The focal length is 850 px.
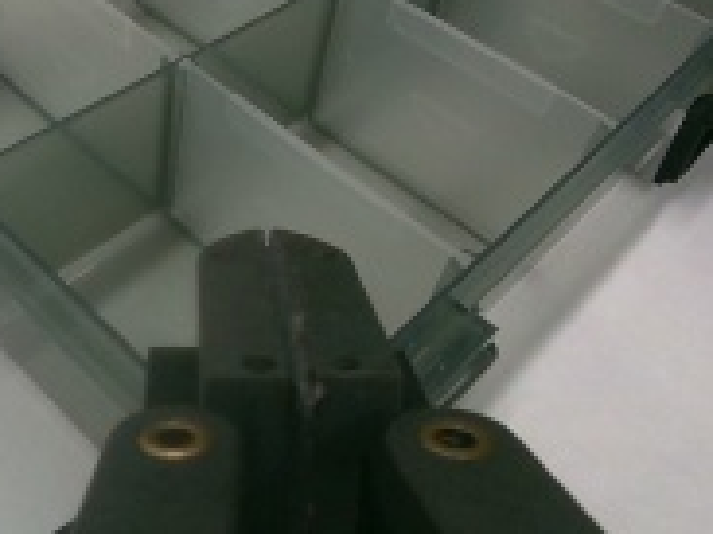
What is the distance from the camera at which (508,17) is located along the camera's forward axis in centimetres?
22.1

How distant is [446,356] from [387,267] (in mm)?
26

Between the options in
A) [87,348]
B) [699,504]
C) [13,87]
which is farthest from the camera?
[13,87]

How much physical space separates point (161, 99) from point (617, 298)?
0.107m

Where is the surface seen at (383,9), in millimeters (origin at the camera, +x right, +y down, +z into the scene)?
(5, -53, 178)

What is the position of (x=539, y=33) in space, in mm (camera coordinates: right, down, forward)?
(43, -57, 219)

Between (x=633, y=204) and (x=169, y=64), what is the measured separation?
0.396 feet

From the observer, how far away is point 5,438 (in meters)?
0.138

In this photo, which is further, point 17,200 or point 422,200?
point 422,200

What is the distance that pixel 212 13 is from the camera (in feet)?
0.684

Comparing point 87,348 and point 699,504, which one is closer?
point 87,348

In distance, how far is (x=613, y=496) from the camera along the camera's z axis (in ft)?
0.530

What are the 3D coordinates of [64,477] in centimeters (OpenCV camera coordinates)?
(-4.9, 3.6, 13.6)

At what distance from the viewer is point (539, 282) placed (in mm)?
192

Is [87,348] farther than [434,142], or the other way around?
[434,142]

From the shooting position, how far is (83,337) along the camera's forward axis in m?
0.107

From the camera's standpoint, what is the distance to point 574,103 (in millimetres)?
169

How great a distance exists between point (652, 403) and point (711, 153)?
8.7 cm

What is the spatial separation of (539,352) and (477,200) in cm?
3.5

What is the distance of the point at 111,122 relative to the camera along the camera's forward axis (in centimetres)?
14.3

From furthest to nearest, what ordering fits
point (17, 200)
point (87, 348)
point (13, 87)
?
point (13, 87)
point (17, 200)
point (87, 348)

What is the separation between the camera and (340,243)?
5.52 inches

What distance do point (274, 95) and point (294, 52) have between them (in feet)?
0.035
